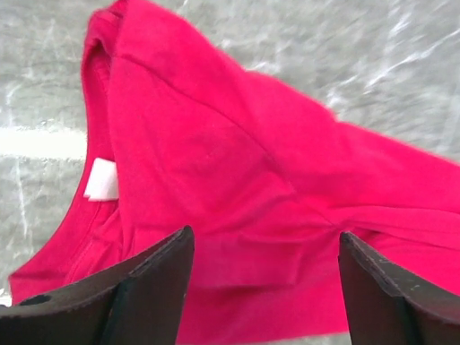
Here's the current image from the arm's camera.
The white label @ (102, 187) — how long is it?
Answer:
0.028 m.
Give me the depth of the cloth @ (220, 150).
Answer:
0.261 m.
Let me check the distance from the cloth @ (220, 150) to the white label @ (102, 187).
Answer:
0.084 m.
